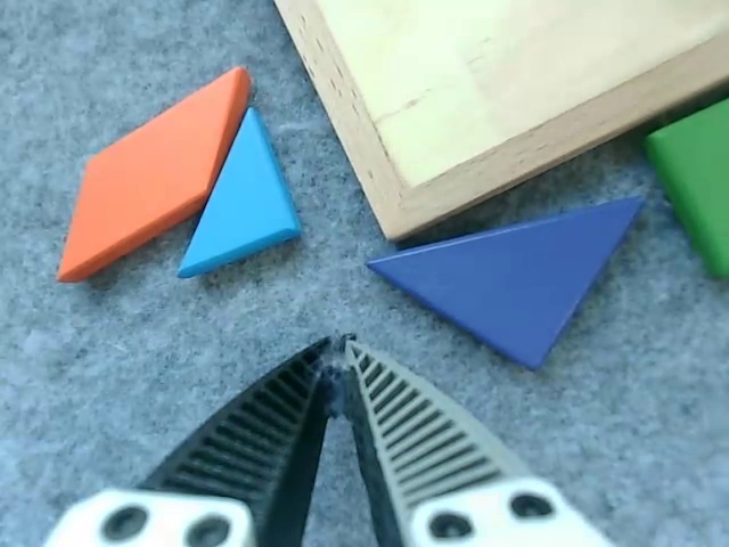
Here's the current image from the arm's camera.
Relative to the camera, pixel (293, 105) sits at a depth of 140mm.
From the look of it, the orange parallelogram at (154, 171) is 136mm from the camera.
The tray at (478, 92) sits 129mm from the camera.
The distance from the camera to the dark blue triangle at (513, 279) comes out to 119mm.
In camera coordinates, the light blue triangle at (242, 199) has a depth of 132mm.
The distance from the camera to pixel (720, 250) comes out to 112mm.
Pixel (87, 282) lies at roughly 148mm from the camera.
